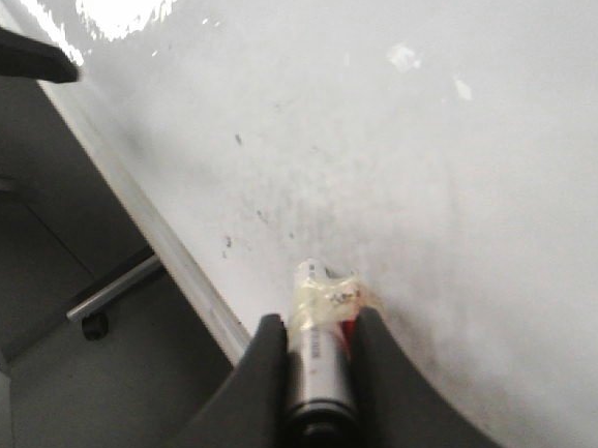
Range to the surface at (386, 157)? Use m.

0.209 meters

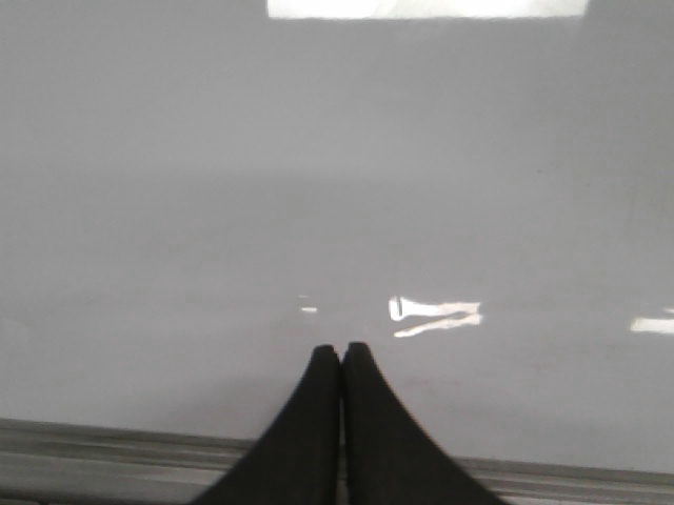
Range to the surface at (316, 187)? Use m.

0.151 meters

